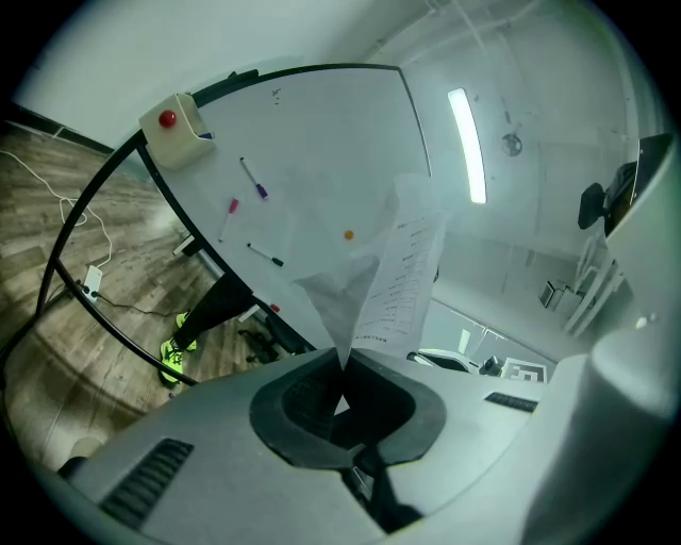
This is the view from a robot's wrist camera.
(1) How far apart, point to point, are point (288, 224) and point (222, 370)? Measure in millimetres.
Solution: About 1504 millimetres
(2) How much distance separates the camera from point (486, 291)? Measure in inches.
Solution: About 71.8 inches
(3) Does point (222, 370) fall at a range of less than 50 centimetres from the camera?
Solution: Nope
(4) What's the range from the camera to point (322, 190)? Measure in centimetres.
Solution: About 45.2 centimetres
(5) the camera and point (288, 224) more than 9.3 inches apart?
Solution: Yep
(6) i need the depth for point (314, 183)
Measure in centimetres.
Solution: About 43.2 centimetres
